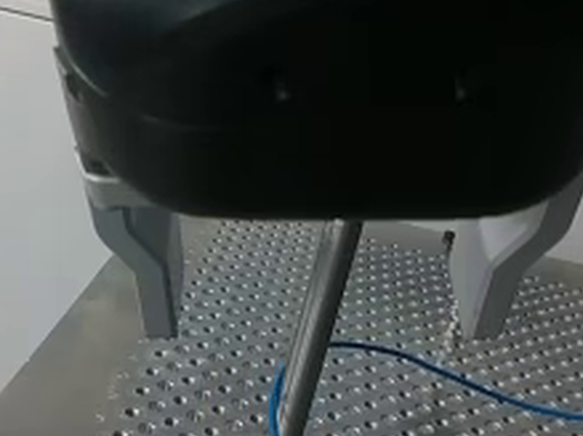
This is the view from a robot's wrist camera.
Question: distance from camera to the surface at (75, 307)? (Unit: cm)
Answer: 47.1 cm

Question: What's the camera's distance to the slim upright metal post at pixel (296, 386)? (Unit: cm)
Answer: 26.5 cm

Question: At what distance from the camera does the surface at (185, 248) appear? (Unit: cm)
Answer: 58.4 cm

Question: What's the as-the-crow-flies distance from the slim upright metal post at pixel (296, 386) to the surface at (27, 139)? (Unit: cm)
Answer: 106.3 cm

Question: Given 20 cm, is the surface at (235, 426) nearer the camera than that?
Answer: no

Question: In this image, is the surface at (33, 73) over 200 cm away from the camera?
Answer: no

